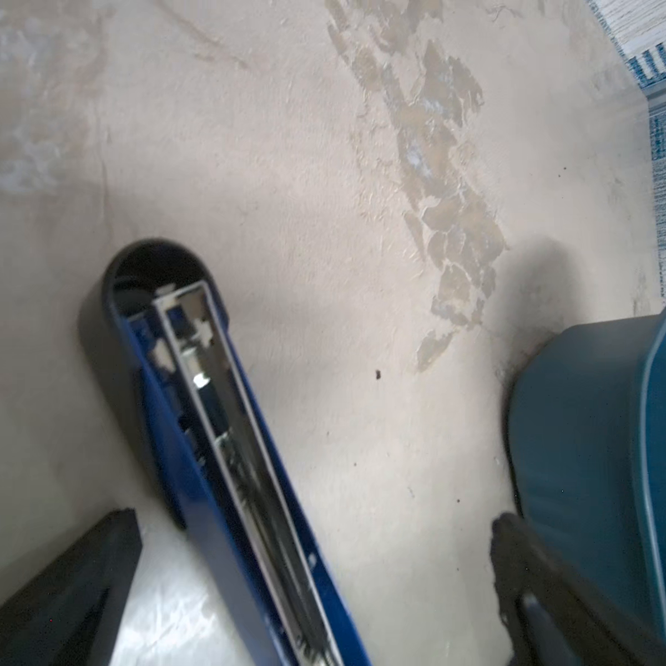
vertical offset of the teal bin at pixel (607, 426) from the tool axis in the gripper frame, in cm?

3.1 centimetres down

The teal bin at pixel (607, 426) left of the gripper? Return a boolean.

False

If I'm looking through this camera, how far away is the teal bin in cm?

17.3 centimetres

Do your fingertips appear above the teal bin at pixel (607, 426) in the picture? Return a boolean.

False

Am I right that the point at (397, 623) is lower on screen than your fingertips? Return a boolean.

True

